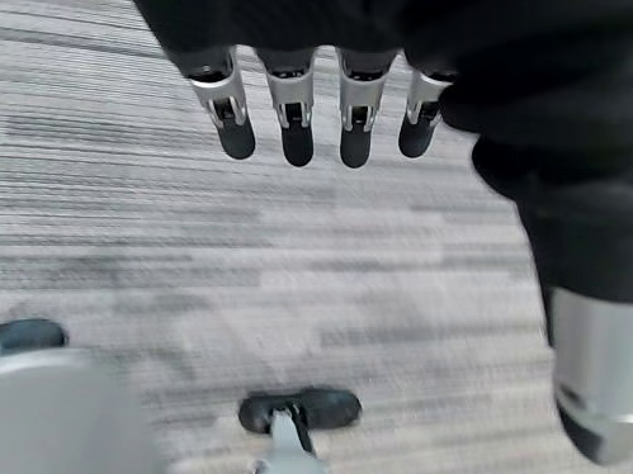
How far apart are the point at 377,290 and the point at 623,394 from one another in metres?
0.570

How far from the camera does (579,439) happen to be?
7.1cm

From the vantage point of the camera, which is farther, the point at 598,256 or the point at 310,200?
the point at 310,200

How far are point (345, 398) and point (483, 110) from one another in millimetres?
589

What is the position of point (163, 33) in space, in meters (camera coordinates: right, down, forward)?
(-0.032, -0.043, 0.090)

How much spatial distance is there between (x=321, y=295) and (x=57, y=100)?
0.450 meters

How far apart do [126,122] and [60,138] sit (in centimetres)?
8.5

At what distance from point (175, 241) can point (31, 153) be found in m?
0.213

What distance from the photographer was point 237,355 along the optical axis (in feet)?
1.942

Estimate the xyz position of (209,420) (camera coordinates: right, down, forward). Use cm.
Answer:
(-15.2, 26.4, 58.2)

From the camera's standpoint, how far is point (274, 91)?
0.536ft

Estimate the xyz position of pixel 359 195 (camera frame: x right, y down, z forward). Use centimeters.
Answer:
(6.9, -6.6, 63.0)

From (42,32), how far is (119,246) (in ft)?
1.001

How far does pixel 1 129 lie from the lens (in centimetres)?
56.5

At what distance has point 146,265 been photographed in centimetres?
58.0

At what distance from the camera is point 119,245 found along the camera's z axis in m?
0.577

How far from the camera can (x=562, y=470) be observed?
0.675 m

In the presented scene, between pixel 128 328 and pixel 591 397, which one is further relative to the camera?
pixel 128 328

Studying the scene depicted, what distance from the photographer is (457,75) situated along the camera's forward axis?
0.208ft

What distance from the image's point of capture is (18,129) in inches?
22.35
